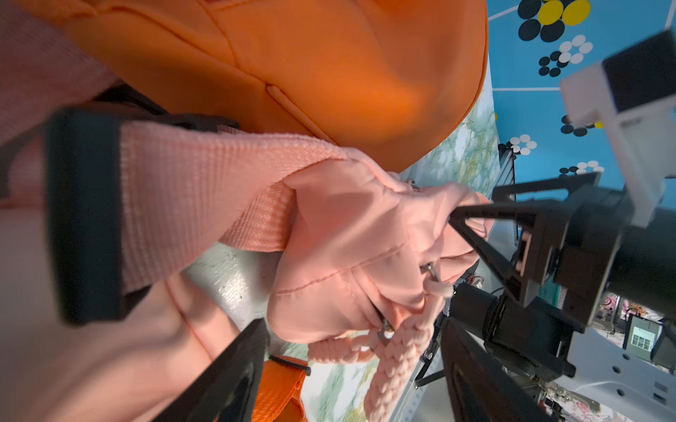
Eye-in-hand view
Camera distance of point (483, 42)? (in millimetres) 238 mm
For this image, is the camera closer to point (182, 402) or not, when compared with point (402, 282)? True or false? true
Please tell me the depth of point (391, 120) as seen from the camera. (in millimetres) 173 mm
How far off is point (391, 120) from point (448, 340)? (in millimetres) 137 mm
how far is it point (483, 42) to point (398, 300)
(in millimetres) 251 mm
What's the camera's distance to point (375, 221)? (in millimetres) 120 mm
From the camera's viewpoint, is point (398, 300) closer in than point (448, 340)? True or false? false
